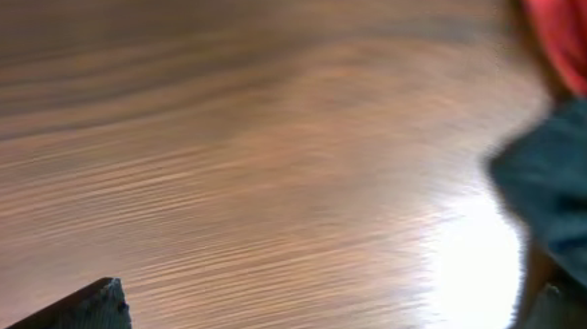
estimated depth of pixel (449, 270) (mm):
187
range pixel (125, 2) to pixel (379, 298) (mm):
160
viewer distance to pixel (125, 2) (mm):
168
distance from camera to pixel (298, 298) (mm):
191
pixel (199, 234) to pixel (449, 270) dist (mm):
109
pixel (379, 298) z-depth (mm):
191
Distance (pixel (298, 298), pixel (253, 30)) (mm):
114
